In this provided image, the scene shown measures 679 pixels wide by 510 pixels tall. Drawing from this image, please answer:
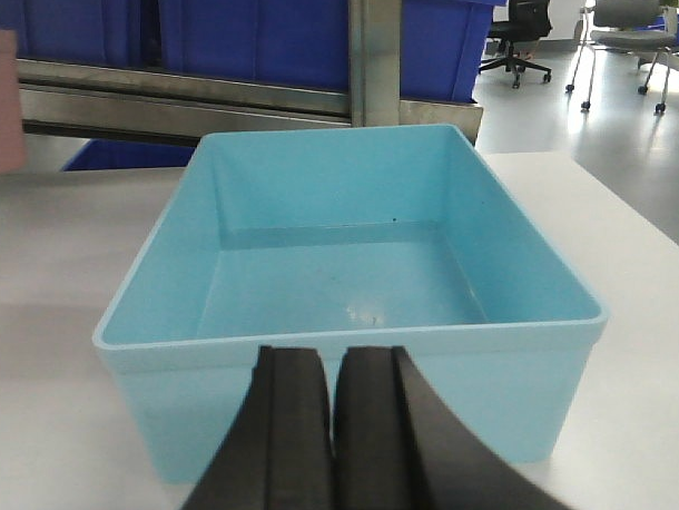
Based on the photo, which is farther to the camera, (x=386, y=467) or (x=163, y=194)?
(x=163, y=194)

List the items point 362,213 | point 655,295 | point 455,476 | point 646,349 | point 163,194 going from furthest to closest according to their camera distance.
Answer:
point 163,194, point 362,213, point 655,295, point 646,349, point 455,476

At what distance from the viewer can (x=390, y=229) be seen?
1.833 ft

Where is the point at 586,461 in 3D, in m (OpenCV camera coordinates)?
(0.142, 0.119, 0.325)

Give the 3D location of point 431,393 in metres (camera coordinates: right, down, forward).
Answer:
(0.016, 0.023, 0.094)

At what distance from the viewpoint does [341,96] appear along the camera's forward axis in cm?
71.9

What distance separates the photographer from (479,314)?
0.432 meters

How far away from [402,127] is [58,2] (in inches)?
18.81

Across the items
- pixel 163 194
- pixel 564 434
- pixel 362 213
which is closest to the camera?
pixel 564 434

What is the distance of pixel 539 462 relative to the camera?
325mm

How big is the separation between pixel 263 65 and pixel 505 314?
490 millimetres

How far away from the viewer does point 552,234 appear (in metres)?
0.560

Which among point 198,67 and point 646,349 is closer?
point 646,349

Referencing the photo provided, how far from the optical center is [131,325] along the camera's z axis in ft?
0.989

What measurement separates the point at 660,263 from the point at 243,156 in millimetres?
400

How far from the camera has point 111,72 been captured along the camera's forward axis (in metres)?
0.688

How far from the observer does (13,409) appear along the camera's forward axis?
0.369 metres

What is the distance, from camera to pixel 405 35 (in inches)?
28.17

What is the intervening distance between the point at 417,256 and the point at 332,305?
0.106 meters

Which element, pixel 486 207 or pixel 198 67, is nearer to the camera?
pixel 486 207

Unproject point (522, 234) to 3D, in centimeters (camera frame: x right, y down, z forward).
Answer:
(11.9, -1.3, 35.8)

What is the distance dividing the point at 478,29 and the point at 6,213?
24.39 inches

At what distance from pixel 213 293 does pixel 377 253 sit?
0.512 feet
